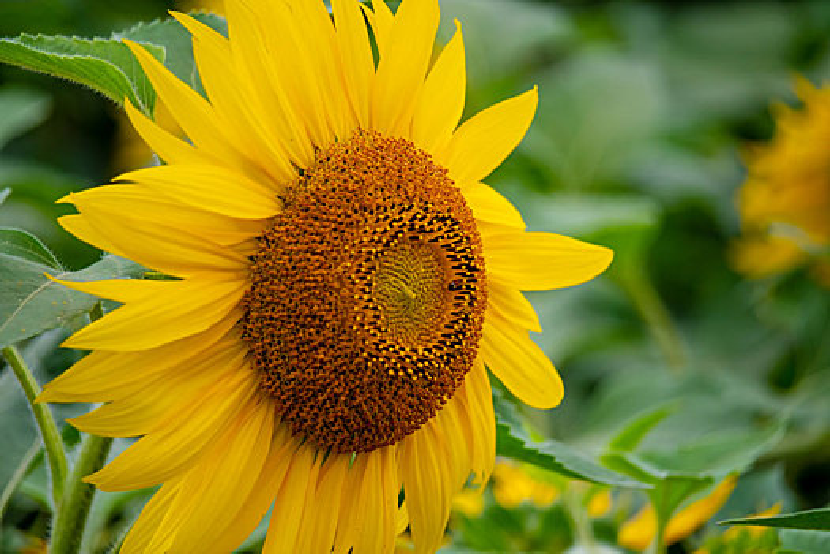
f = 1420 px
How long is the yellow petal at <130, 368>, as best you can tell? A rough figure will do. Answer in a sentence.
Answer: From one end to the other, the yellow petal at <130, 368> is roughly 8 cm.
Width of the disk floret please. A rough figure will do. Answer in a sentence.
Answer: Side to side, the width of the disk floret is about 13 cm.
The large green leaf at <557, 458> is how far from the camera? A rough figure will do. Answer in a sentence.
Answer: In this image, the depth of the large green leaf at <557, 458> is roughly 64 cm.
